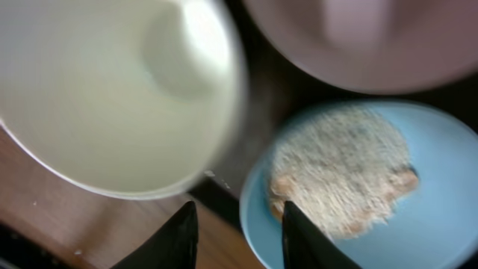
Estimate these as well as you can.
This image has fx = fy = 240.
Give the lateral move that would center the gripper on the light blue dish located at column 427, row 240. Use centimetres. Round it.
right by 12

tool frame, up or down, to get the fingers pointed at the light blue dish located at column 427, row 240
down

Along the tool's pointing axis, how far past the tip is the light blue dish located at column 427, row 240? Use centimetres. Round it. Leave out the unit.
4

